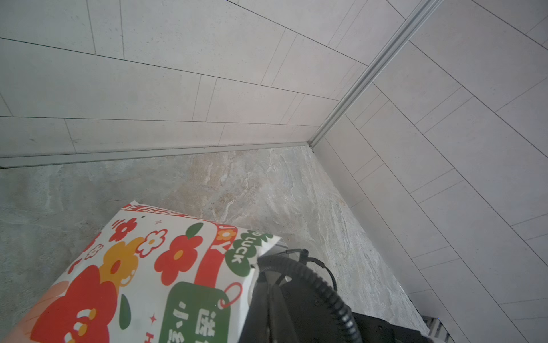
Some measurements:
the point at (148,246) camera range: 16.2 centimetres.
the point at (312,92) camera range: 62.8 centimetres.
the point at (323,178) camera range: 75.6 centimetres.
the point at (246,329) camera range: 6.3 centimetres.
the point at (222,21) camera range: 34.8 centimetres.
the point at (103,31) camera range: 28.5 centimetres.
